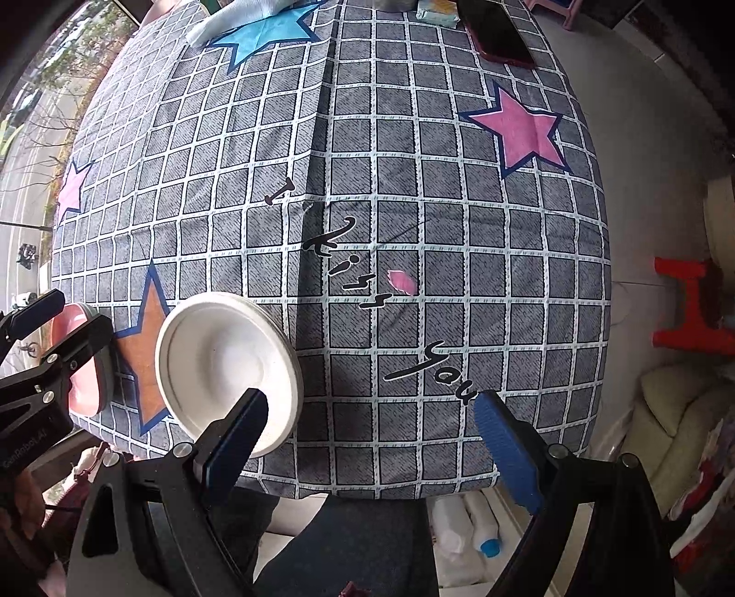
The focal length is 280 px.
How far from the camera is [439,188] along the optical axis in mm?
235

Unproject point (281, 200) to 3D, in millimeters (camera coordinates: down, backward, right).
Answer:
(-102, -234, -79)

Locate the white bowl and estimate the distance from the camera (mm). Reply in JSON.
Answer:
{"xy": [225, 363], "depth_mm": 235}

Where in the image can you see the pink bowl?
(88, 387)

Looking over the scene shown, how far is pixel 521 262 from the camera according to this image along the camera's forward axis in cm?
23.8

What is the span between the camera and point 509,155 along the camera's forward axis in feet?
0.762

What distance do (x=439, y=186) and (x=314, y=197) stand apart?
0.372 ft

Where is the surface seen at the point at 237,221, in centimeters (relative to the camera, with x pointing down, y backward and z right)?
(-8.6, -23.6, -12.4)

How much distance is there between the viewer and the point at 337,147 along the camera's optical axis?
23.0 cm

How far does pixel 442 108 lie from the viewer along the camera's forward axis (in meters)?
0.229

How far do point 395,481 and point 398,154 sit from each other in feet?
1.037

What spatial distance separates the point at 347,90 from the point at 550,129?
0.235 metres

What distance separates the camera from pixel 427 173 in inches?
9.20

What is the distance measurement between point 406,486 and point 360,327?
0.171 m

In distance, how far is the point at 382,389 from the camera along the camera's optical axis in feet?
0.800

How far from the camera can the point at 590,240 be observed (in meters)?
0.235
